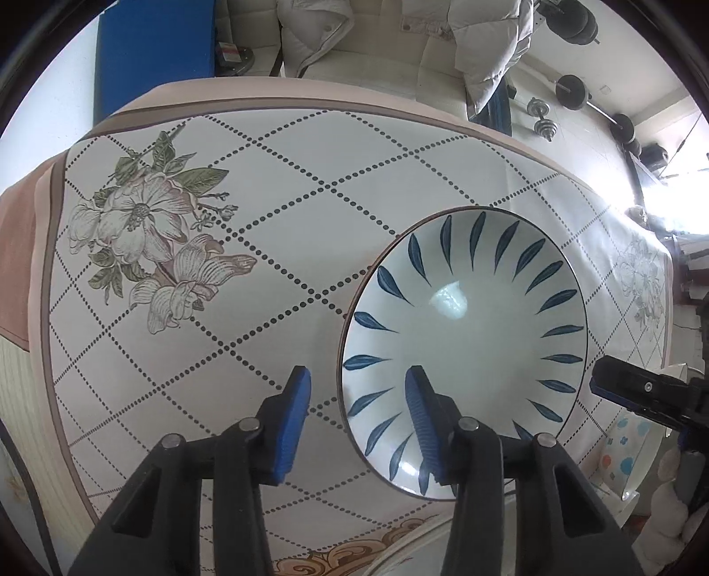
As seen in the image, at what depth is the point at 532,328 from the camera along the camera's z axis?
16.3 cm

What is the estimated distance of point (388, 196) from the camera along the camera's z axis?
0.510 ft

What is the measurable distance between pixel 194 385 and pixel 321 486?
0.339ft

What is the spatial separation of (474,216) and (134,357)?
23.0 cm

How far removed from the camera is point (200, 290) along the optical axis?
141 mm

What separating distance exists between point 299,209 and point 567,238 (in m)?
0.213

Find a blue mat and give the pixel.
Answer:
(155, 44)

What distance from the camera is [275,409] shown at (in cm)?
8.7

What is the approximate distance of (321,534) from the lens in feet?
0.473

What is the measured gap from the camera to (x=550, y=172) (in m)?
0.174

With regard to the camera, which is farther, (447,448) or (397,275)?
(397,275)

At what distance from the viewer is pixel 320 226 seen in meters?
0.150

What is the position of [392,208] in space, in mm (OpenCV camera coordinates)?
(22, -56, 155)

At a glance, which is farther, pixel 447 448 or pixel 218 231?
pixel 218 231

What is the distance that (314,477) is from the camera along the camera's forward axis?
0.146 meters

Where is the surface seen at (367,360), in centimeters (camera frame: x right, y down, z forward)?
(0.6, 3.1, 13.8)

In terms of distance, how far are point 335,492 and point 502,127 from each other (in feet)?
4.276

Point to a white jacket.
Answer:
[484, 44]
